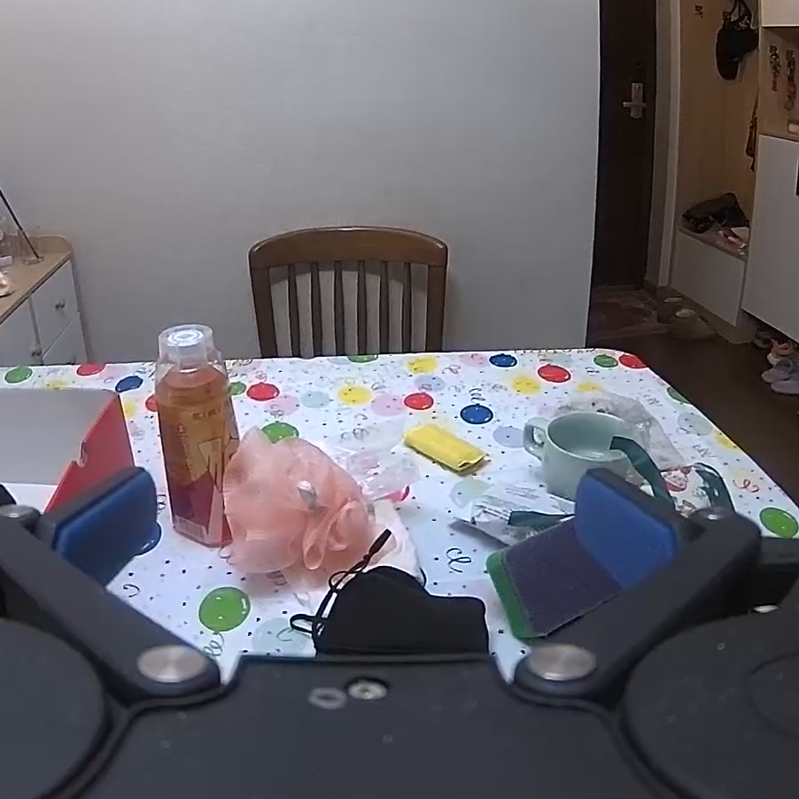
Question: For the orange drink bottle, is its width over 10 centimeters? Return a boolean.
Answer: false

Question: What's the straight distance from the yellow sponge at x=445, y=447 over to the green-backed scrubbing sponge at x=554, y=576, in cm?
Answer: 24.3 centimeters

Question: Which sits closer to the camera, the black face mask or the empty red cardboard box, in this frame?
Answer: the black face mask

